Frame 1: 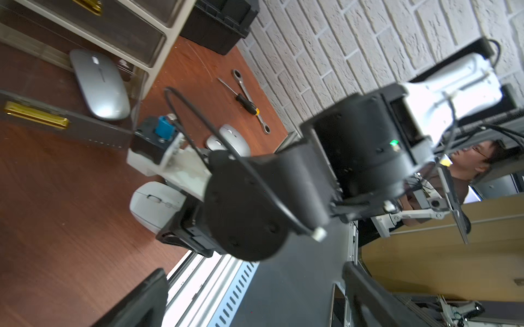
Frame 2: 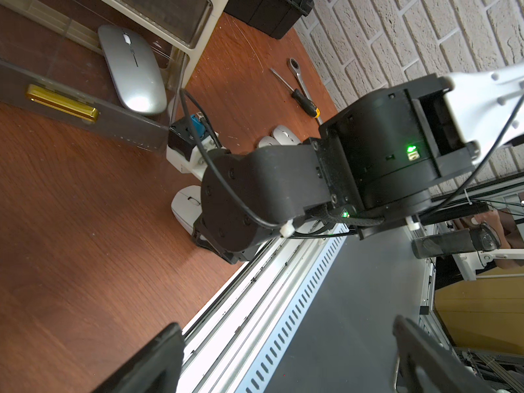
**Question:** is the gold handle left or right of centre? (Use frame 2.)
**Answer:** Left.

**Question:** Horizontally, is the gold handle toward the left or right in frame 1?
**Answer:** Left.

